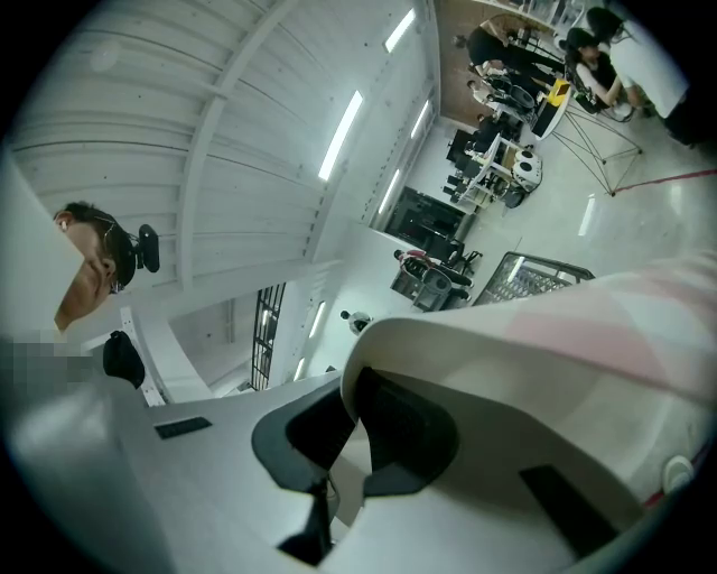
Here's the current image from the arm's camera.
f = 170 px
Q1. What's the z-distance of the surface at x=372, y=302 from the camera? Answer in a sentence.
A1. Its depth is about 12.9 feet.

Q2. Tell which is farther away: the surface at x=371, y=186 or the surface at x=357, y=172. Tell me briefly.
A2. Probably the surface at x=371, y=186.

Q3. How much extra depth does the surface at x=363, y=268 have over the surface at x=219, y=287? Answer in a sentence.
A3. It's 7.6 feet farther away.

